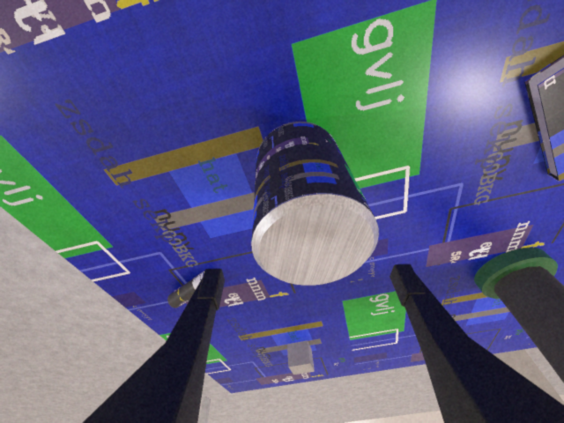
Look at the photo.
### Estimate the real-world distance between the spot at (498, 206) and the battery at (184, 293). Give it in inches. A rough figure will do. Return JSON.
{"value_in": 15}

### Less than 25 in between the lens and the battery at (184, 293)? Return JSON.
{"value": true}

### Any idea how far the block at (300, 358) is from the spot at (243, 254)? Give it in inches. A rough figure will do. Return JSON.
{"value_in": 10}

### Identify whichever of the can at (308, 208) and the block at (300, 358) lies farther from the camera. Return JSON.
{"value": "block"}

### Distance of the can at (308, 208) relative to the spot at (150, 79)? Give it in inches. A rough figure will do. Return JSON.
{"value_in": 6}

